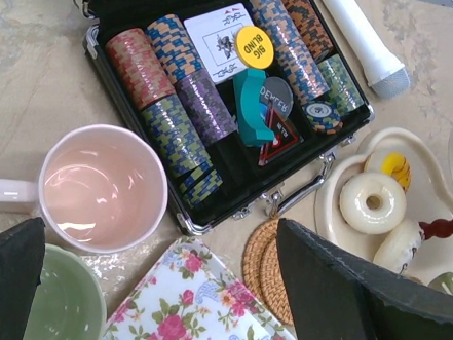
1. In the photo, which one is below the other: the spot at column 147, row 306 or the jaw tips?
the spot at column 147, row 306
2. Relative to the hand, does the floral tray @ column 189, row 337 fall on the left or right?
right
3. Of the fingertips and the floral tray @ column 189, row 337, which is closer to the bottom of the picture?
the floral tray @ column 189, row 337
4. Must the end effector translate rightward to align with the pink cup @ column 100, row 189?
nope
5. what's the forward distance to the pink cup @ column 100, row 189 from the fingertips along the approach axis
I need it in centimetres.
13.2 centimetres
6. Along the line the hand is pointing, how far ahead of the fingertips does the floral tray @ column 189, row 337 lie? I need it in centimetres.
3.9 centimetres
